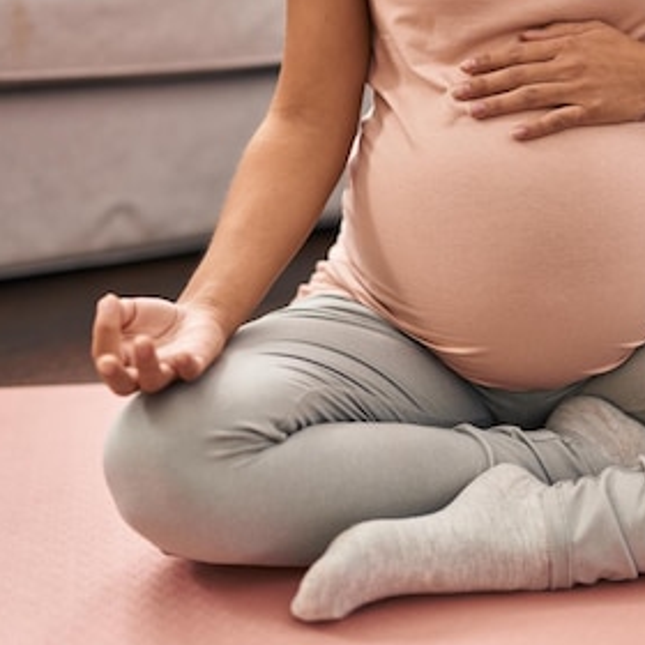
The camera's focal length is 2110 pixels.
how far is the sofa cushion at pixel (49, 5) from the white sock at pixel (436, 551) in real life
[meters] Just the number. 1.17
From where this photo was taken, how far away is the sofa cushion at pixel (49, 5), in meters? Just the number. 2.44
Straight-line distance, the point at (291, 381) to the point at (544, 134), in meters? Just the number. 0.26
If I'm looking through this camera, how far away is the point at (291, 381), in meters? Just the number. 1.52
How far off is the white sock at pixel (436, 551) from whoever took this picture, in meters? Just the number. 1.49
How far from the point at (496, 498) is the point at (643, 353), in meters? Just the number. 0.20
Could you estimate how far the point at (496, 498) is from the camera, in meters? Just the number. 1.53
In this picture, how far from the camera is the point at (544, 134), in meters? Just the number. 1.56
